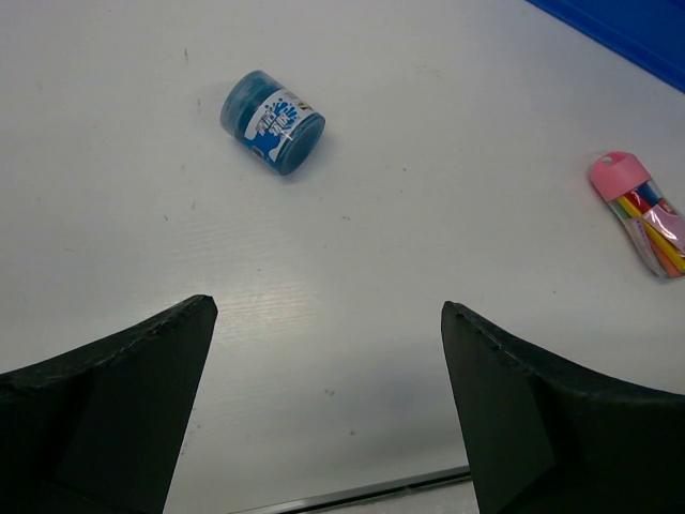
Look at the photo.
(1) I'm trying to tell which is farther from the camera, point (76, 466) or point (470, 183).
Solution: Point (470, 183)
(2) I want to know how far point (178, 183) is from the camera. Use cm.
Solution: 39.4 cm
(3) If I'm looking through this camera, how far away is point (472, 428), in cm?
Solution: 11.4 cm
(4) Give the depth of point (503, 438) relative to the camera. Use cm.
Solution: 9.2 cm
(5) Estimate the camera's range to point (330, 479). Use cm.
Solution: 35.9 cm
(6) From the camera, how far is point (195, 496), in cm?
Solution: 34.9 cm
